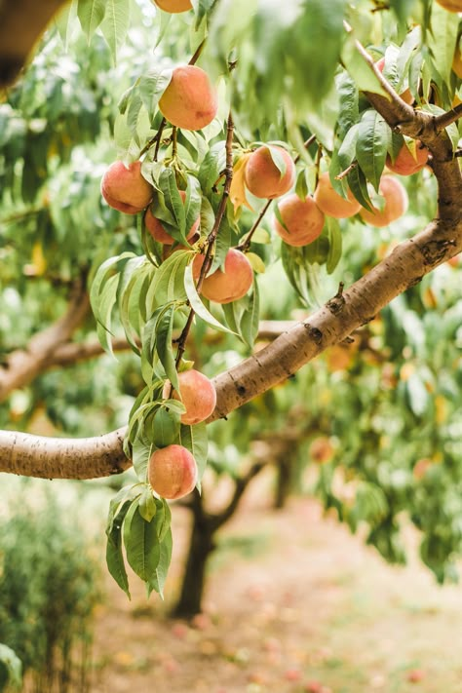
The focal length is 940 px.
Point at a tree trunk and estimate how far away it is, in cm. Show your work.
Pixel: (195, 568)
Endpoints: (185, 617), (205, 519)
Apparent size = sqrt((205 - 185)^2 + (617 - 519)^2) = 100 px
Real size ≈ 45.9 cm
Distance from the camera = focal length * real size / apparent size = 940 * 45.9 / 100 = 431.5 cm
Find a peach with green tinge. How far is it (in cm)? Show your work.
Pixel: (189, 98)
Endpoints: (189, 65), (189, 129)
Apparent size = 129 - 65 = 64 px
Real size ≈ 7.1 cm
Distance from the camera = focal length * real size / apparent size = 940 * 7.1 / 64 = 104.3 cm
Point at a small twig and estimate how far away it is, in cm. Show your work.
Pixel: (210, 238)
Endpoints: (176, 366), (231, 115)
Apparent size = sqrt((231 - 176)^2 + (366 - 115)^2) = 257 px
Real size ≈ 29.6 cm
Distance from the camera = focal length * real size / apparent size = 940 * 29.6 / 257 = 108.3 cm
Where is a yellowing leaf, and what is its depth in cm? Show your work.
Pixel: (239, 184)
Endpoints: (235, 212), (243, 154)
Apparent size = sqrt((243 - 235)^2 + (212 - 154)^2) = 59 px
Real size ≈ 7.6 cm
Distance from the camera = focal length * real size / apparent size = 940 * 7.6 / 59 = 121.1 cm
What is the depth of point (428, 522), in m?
2.417
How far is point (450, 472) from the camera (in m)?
2.394
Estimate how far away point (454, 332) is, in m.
1.959
